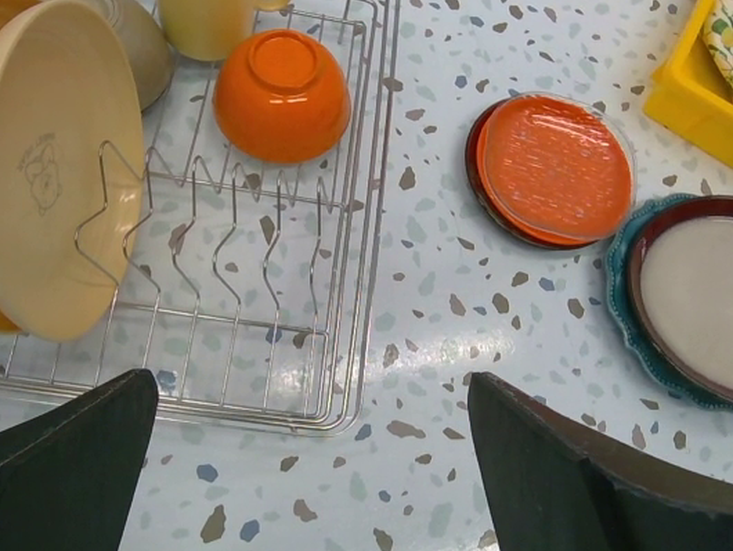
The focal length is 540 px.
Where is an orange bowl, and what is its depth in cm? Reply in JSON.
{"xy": [281, 101], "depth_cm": 40.7}
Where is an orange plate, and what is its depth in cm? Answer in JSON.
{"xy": [558, 170], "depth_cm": 49.5}
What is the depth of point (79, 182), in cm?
36.0
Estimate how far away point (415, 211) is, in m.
0.482
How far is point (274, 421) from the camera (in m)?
0.410
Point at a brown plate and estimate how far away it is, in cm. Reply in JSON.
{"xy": [693, 212], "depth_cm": 49.1}
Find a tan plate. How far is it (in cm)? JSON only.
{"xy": [50, 94], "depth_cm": 31.4}
